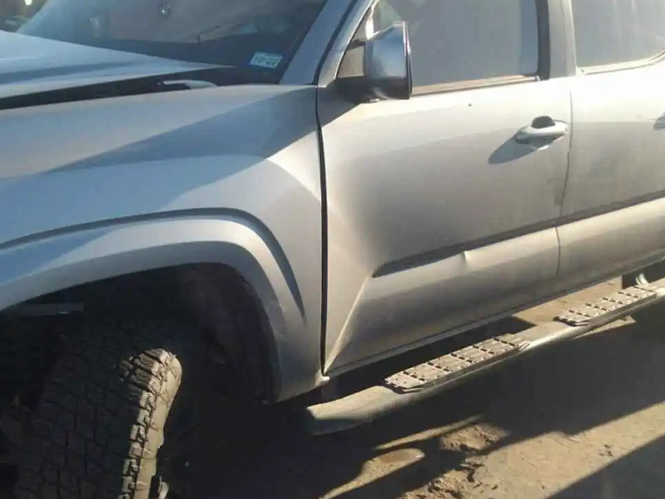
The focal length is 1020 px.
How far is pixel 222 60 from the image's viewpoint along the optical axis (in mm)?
3110

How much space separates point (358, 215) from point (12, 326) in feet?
3.34

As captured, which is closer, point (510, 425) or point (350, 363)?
point (350, 363)

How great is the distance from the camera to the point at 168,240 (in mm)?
2469

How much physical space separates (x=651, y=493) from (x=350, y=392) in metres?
1.20

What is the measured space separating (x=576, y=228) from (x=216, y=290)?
1703mm

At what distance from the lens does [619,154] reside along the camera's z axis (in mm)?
4025

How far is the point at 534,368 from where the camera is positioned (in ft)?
16.3

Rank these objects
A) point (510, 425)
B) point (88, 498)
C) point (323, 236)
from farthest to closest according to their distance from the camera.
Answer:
1. point (510, 425)
2. point (323, 236)
3. point (88, 498)

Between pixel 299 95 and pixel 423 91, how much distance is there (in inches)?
21.6

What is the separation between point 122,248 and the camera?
94.0 inches

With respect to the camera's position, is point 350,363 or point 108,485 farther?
point 350,363

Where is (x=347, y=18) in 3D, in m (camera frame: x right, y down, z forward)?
(0.04, -0.68, 3.05)

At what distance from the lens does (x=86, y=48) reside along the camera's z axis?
3288 millimetres

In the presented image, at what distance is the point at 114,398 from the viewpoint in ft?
7.97

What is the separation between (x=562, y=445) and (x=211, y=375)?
5.83 feet

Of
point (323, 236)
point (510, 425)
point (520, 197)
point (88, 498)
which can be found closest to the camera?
point (88, 498)

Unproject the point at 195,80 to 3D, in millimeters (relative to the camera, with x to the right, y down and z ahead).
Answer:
(-390, -477, 2916)

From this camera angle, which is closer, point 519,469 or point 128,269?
point 128,269

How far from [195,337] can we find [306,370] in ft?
1.16

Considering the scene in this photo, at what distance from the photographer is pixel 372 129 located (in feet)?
9.81

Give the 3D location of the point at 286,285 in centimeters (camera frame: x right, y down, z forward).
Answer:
(-13, 10, 278)

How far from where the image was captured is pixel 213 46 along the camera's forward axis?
319 centimetres
